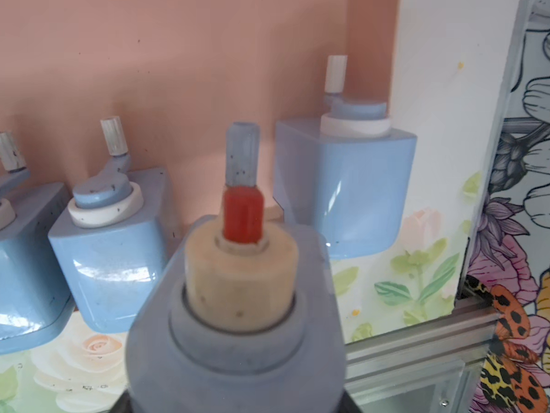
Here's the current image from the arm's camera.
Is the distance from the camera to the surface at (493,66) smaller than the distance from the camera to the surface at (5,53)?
no
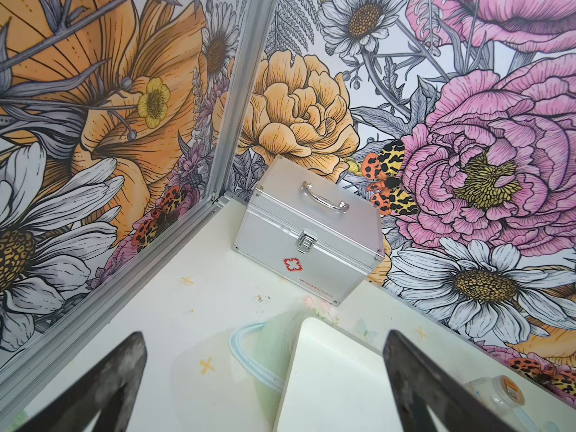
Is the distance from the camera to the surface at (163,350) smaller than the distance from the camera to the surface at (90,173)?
no
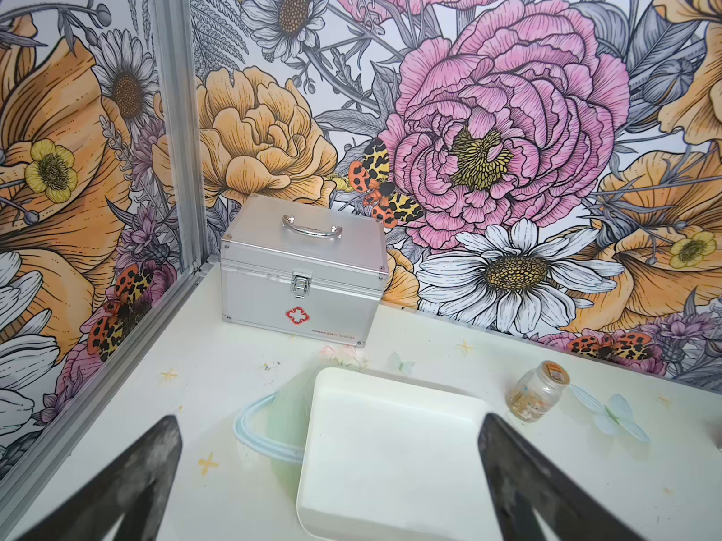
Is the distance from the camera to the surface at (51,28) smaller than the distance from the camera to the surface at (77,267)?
yes
